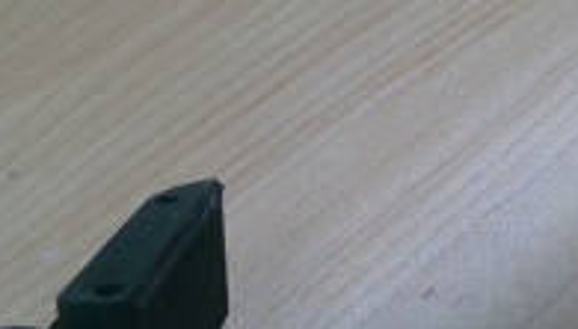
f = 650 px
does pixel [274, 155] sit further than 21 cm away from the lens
Nope.

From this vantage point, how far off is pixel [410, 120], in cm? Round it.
Somewhere near 15 cm.

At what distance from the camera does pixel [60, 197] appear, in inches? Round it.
Around 6 in.

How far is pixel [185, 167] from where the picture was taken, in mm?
It's roughly 160 mm from the lens.

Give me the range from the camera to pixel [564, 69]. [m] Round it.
Approximately 0.15 m.

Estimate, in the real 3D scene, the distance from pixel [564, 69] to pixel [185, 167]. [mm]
Close to 95 mm.

